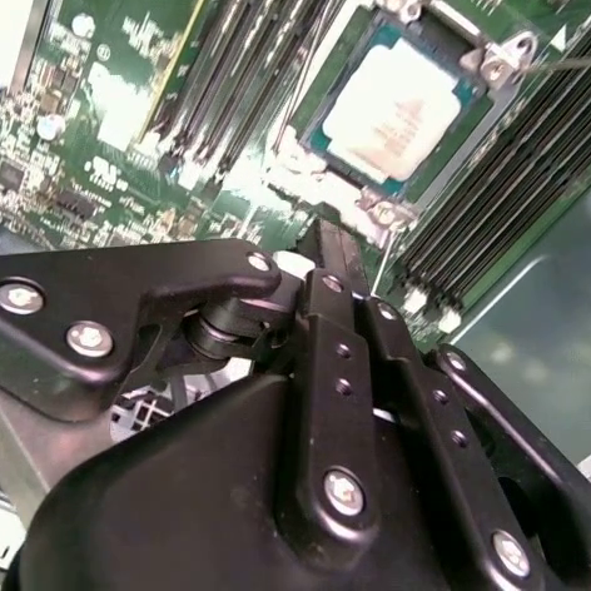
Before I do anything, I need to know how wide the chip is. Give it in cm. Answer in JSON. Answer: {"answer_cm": 4.3}
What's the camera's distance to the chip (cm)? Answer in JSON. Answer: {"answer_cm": 19.4}
